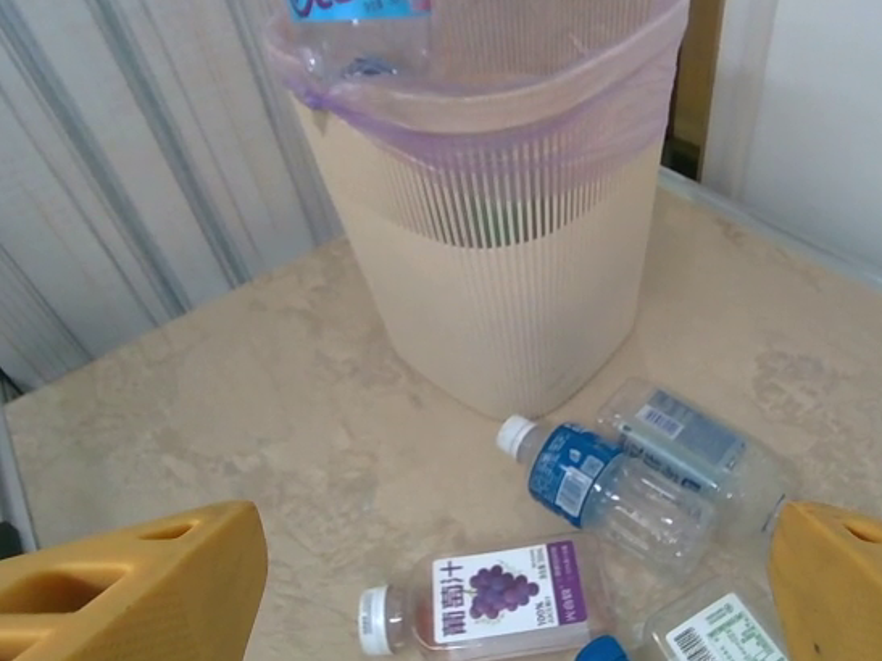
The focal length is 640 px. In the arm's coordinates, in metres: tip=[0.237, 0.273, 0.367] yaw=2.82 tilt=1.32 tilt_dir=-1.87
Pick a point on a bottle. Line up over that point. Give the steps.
Bottle: pixel (582, 476)
Where the gripper would land: below the image
Offset right in the image ≈ 0.022 m
Offset up in the image ≈ 0.197 m
Image right, in the arm's axes = (cos(yaw), sin(yaw)) = (cos(2.82), sin(2.82)) = (-0.949, 0.316)
Image up, in the arm's axes = (-sin(yaw), cos(yaw)) = (-0.316, -0.949)
Move = offset right · image right + offset up · image up = 0.022 · (-0.949, 0.316) + 0.197 · (-0.316, -0.949) = (-0.083, -0.180) m
New position = tip + move = (0.237, 0.273) + (-0.083, -0.180) = (0.154, 0.093) m
Length of the move = √((-0.083)² + (-0.180)²) = 0.198 m
Lined up before moving (within 0.02 m)? 0.198 ≥ 0.02, so no
